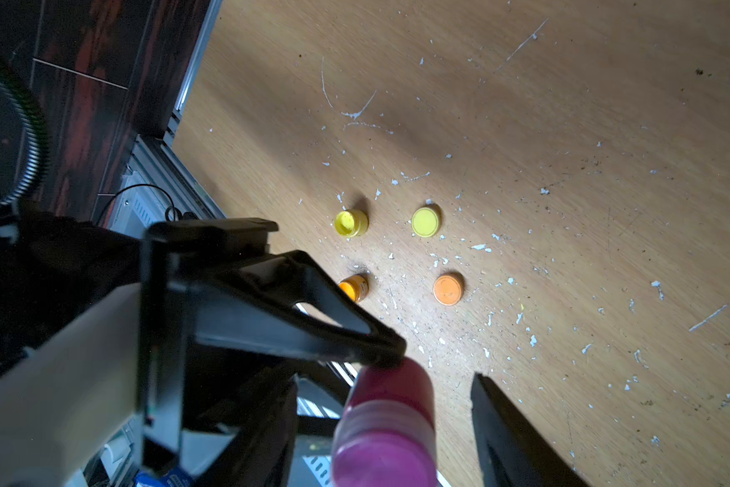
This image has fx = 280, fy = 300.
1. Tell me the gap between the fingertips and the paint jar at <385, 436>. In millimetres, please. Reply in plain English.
Estimated at 14 millimeters.
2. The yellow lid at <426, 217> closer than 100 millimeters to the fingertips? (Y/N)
N
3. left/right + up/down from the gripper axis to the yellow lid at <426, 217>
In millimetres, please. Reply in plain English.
You'd move 54 millimeters to the right and 38 millimeters down.
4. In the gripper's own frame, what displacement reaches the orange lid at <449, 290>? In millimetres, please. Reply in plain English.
The TCP reaches the orange lid at <449, 290> after a tool-frame translation of 78 millimeters to the right, 104 millimeters down and 193 millimeters forward.
